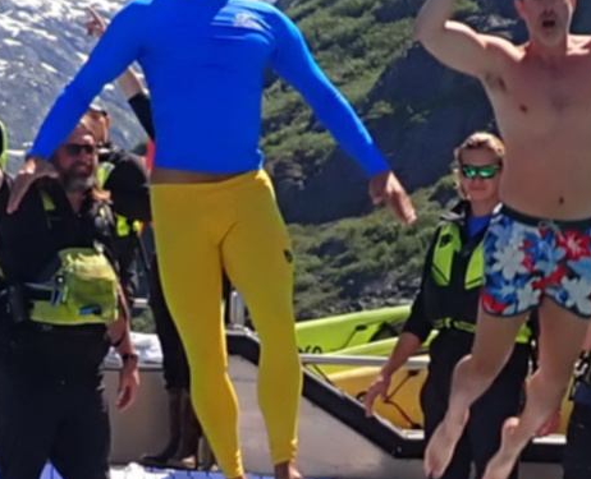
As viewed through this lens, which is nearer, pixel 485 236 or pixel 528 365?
pixel 485 236

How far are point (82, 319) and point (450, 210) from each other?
83.4 inches

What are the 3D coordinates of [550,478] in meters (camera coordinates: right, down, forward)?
(1.53, 1.43, 12.61)

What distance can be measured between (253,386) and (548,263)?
4149 millimetres

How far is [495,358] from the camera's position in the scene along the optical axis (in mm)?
8730

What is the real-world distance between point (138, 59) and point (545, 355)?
203 cm

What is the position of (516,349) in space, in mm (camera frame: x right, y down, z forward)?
(1048, 522, 10045)

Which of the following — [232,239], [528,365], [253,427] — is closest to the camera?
[232,239]

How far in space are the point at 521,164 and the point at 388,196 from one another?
550mm

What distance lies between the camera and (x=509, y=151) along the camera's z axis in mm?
8539

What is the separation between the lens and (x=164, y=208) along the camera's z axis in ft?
28.0

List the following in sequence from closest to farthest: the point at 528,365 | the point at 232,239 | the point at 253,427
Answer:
the point at 232,239 → the point at 528,365 → the point at 253,427

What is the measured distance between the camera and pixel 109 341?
9.74 metres

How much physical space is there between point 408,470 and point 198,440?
55.3 inches

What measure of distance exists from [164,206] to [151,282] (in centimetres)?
268

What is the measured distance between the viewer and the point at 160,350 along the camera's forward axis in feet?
39.4

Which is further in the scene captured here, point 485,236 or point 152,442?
point 152,442

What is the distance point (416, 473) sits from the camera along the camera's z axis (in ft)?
40.9

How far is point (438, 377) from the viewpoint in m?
10.2

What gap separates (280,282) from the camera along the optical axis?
8.54 meters

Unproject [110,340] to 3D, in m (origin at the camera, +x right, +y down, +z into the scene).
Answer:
(-0.85, 0.47, 9.84)

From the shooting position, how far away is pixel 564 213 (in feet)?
27.8

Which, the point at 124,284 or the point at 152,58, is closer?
the point at 152,58
